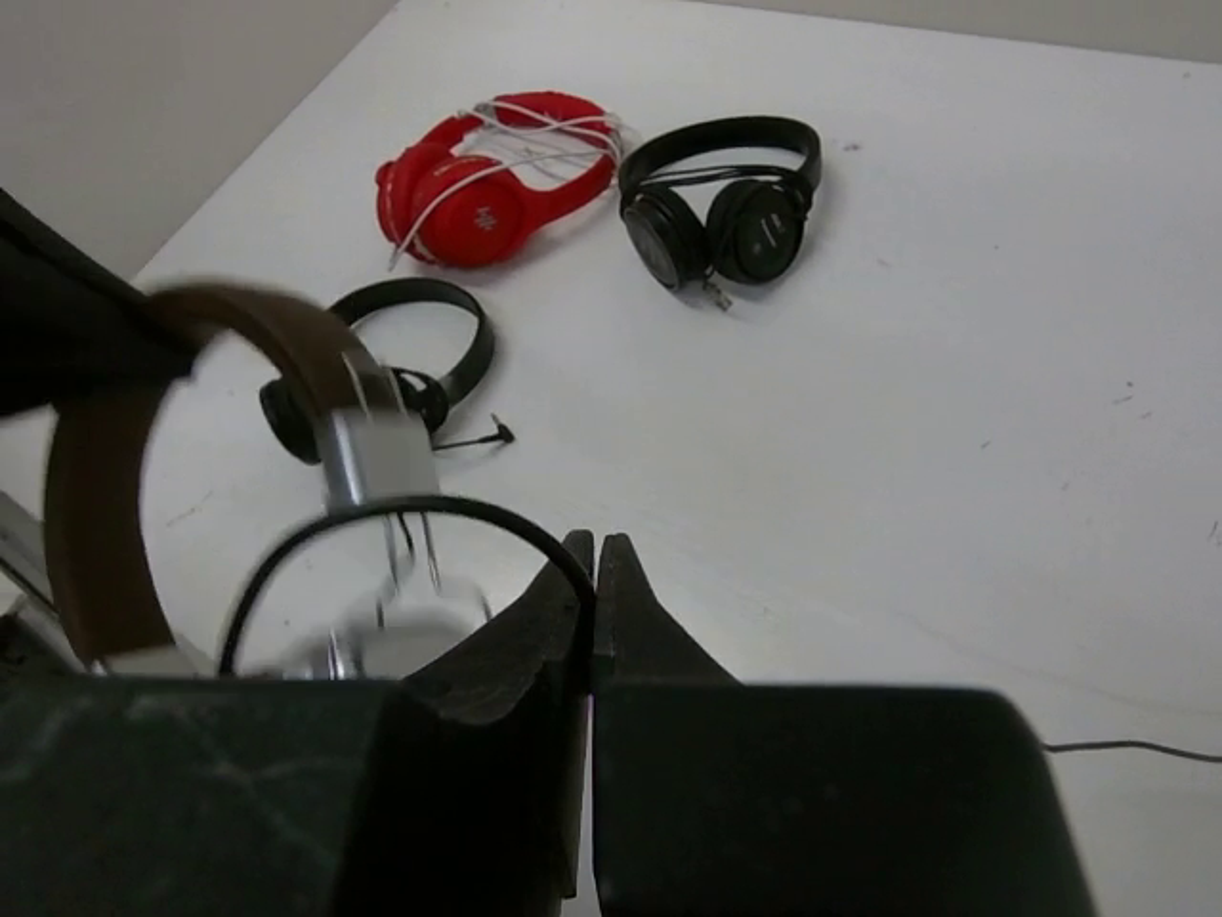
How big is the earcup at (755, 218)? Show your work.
Real span: about 6.6 cm
Endpoints: (755, 180), (755, 283)
Span in pixels = 283 - 180 = 103 px
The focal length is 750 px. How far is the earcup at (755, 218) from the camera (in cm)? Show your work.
Distance from the camera = focal length * real span / span in pixels = 750 * 6.6 / 103 = 48.1 cm
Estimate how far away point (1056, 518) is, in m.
0.405
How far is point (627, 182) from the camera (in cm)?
55.6
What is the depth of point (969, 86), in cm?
57.1
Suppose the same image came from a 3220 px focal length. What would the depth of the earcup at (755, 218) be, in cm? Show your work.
Distance from the camera = focal length * real span / span in pixels = 3220 * 6.6 / 103 = 206.3 cm
